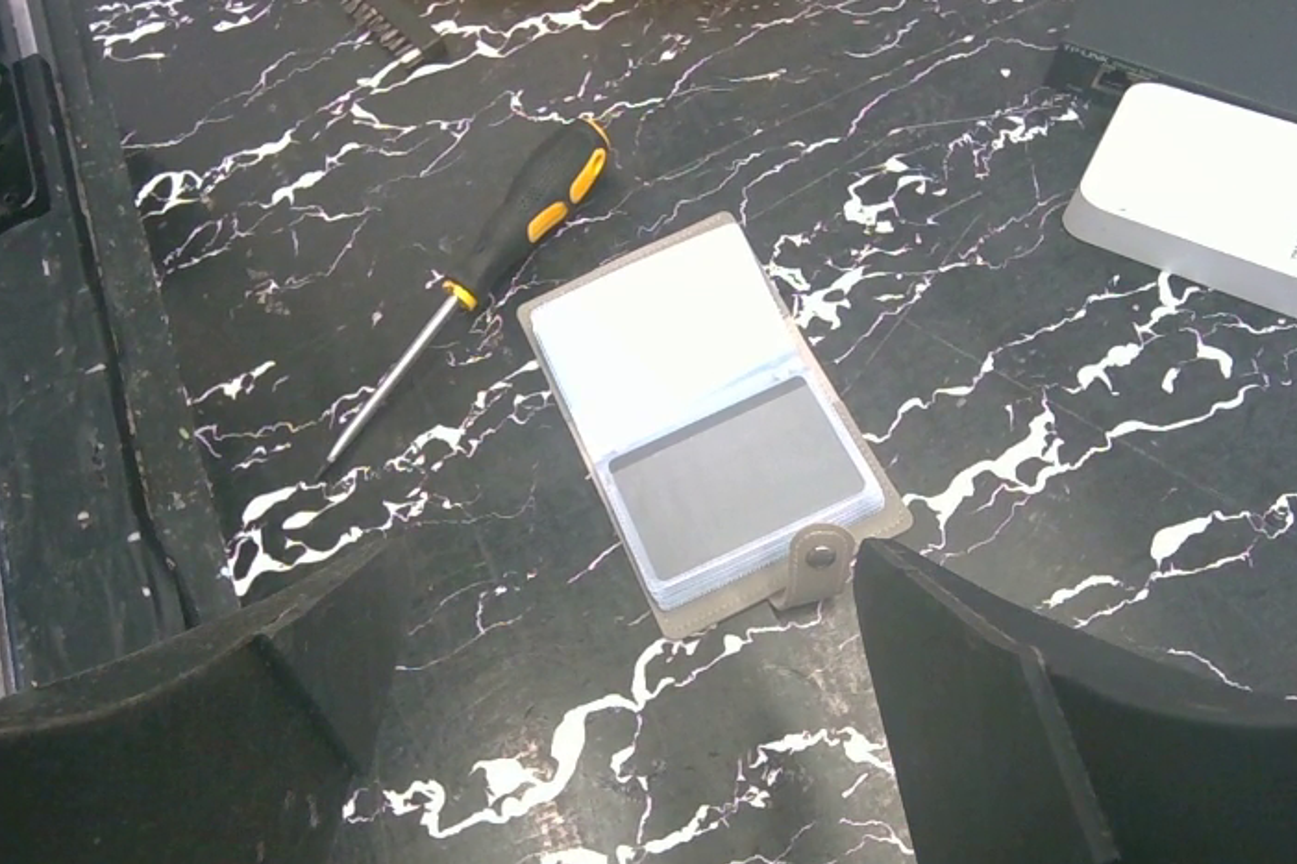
the pale blue credit card longest dimension - 9.5 centimeters
estimated width of the card holder - 10.1 centimeters
the pale blue credit card depth from viewpoint - 32.7 centimeters
width of the pale blue credit card in scene - 6.7 centimeters
the white square box distance from viewpoint - 31.3 centimeters
